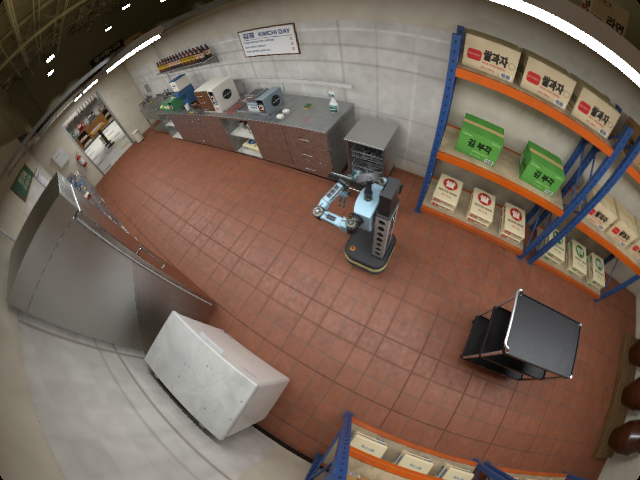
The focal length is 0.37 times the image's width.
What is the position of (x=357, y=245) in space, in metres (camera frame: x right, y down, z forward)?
(0.362, 0.053, 2.293)

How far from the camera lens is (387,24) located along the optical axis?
149.7cm

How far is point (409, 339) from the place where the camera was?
2006mm

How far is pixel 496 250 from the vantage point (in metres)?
2.26

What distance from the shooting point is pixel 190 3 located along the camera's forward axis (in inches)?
271.70

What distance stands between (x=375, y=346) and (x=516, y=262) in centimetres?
193.4

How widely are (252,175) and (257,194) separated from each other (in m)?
0.42

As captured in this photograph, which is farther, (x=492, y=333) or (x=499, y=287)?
(x=499, y=287)

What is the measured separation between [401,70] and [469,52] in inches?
35.94

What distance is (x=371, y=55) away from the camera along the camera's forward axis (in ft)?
6.15

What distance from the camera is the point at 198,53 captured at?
2.46 metres

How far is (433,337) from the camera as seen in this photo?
197.0 cm

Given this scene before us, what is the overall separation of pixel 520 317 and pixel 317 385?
1.77m

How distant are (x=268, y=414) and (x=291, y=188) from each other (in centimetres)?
267.3

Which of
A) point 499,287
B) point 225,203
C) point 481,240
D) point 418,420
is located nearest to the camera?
point 418,420

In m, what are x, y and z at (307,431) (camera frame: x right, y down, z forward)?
(-0.114, 1.752, 1.702)

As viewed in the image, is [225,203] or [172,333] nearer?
[172,333]

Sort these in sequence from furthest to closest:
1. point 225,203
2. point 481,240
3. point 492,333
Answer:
point 225,203 > point 481,240 > point 492,333

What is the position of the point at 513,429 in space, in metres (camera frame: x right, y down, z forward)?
(1.941, 1.901, 1.281)

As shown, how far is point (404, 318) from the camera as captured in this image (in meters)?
2.11

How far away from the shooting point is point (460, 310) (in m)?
2.04

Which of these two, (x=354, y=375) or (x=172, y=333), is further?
(x=354, y=375)

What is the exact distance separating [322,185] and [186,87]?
308.0cm
